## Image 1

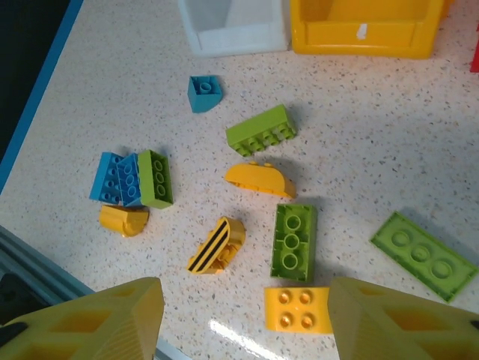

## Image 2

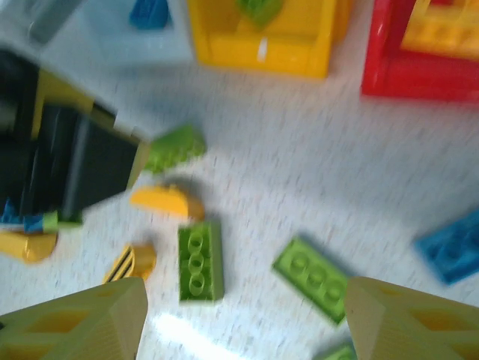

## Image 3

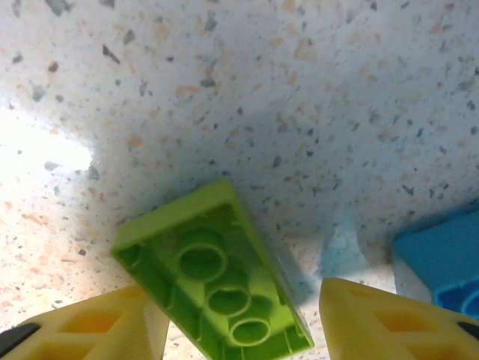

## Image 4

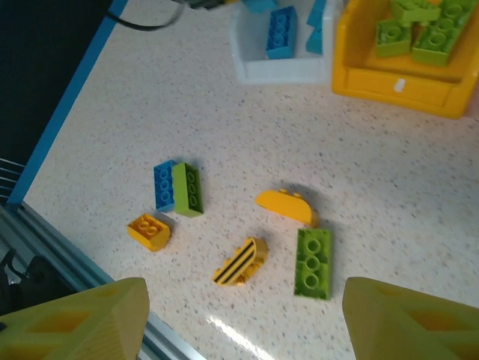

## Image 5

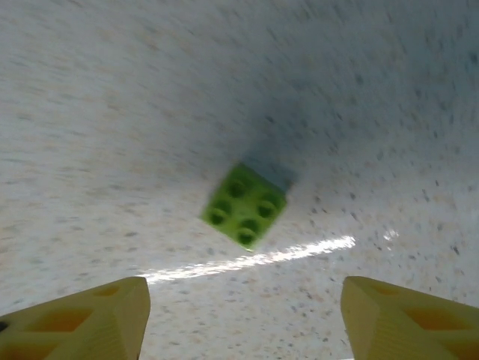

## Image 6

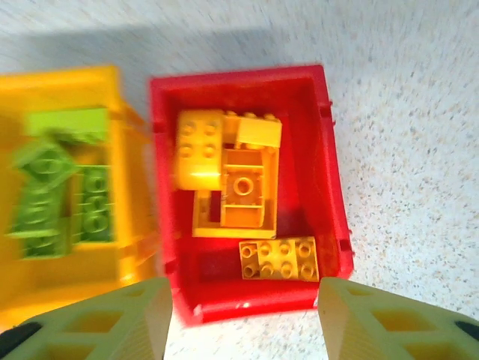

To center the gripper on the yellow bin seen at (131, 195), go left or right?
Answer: Left.
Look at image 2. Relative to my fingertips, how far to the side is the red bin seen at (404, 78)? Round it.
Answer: Right: 11 cm.
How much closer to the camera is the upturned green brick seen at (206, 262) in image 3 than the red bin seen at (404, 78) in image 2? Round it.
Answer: 12 cm.
